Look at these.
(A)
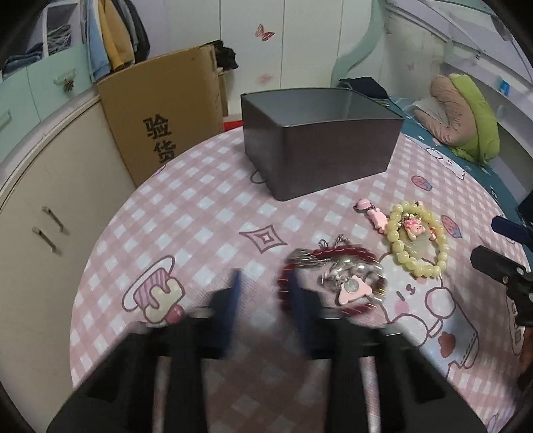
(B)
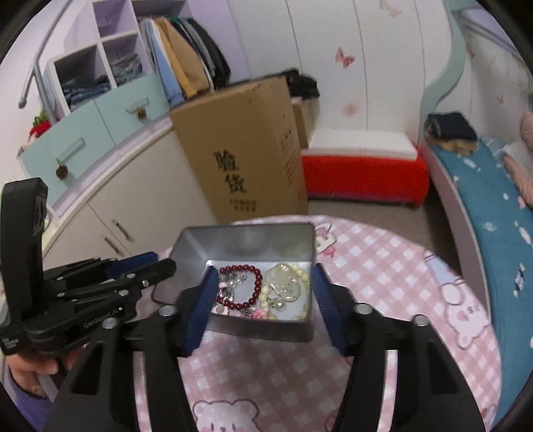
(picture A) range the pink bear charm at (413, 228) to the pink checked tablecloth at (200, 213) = 6.9 inches
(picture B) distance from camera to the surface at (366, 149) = 38.5 inches
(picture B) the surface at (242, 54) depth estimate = 39.3 inches
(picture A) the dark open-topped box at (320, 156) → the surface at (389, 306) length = 4.8 inches
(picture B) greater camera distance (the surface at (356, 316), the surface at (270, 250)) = The surface at (270, 250)
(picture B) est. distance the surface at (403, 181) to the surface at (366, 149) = 11.4 inches
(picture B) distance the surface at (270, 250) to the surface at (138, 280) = 5.6 inches
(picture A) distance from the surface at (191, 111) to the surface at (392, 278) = 30.6 inches
